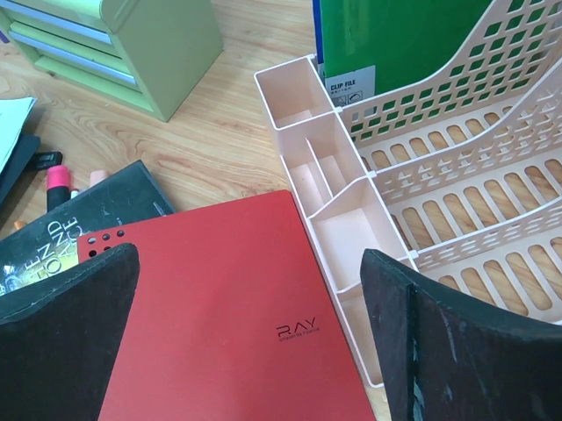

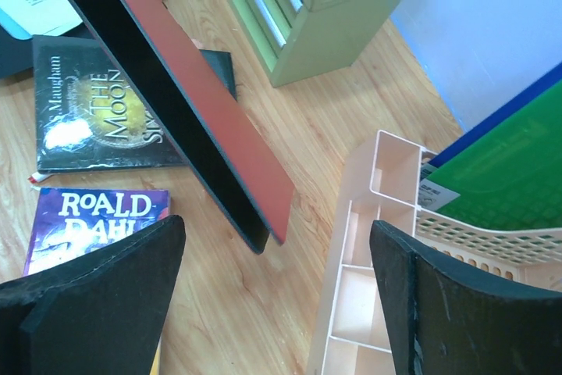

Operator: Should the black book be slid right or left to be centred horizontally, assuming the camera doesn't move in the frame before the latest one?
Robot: Right.
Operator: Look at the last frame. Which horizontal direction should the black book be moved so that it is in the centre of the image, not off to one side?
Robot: Right.
